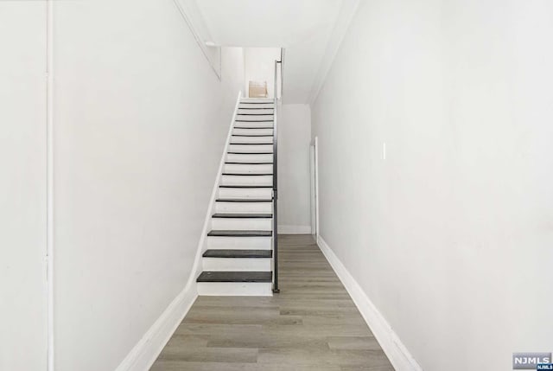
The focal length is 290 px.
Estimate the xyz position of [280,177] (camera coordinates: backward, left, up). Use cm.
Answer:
(-593, -8, 16)

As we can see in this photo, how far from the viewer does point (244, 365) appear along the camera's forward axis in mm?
1625

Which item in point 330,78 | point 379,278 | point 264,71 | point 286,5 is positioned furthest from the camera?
point 264,71

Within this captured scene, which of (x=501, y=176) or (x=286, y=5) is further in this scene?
(x=286, y=5)

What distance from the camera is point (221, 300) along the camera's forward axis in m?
2.53

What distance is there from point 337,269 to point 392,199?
1.77m

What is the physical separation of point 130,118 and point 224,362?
1446mm

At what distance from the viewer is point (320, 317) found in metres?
2.18

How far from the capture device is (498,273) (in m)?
0.89

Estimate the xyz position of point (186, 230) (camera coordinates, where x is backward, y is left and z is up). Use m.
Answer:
(-2.44, 0.77, -0.38)

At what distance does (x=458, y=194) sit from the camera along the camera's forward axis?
41.9 inches

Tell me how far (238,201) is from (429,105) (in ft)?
8.86

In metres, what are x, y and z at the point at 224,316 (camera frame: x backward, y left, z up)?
(-2.23, 0.41, -1.02)

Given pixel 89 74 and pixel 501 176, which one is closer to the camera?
pixel 501 176

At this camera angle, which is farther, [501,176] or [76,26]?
[76,26]

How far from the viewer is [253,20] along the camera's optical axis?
110 inches

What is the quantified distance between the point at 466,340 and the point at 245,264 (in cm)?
213

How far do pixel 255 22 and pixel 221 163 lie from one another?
1.94 m

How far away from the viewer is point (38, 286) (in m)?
0.88

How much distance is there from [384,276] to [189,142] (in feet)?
6.22

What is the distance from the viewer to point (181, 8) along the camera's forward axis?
87.1 inches

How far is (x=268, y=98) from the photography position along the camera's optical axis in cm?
722

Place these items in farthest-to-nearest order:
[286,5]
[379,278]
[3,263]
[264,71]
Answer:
[264,71] > [286,5] > [379,278] > [3,263]
